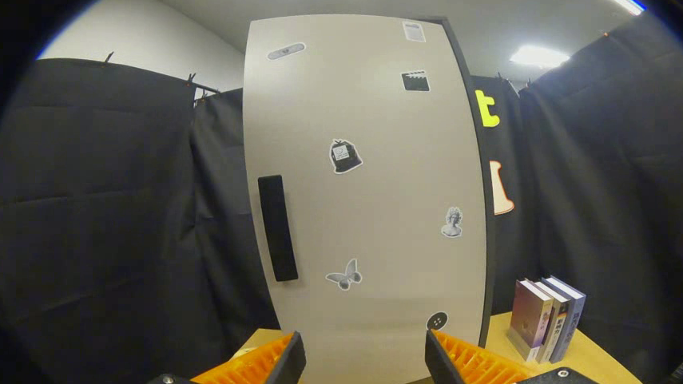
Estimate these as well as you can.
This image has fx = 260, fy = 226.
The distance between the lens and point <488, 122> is 1.223 m.
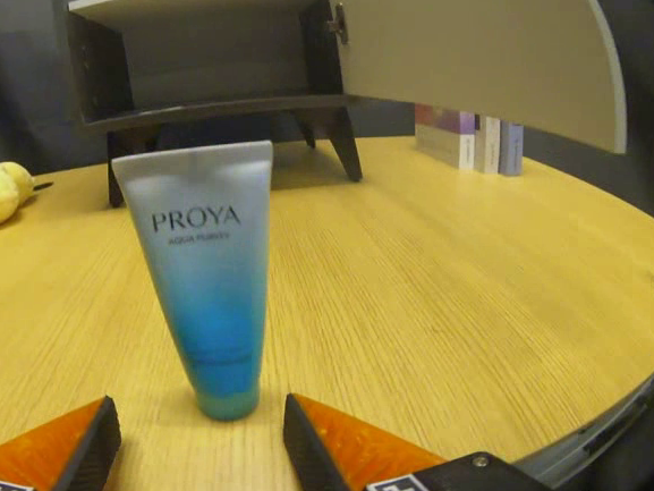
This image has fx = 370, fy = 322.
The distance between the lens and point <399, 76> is 0.294 m.
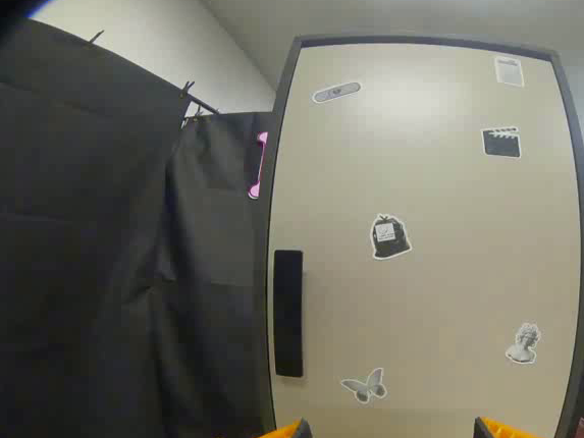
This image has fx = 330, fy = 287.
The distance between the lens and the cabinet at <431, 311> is 0.284 m.
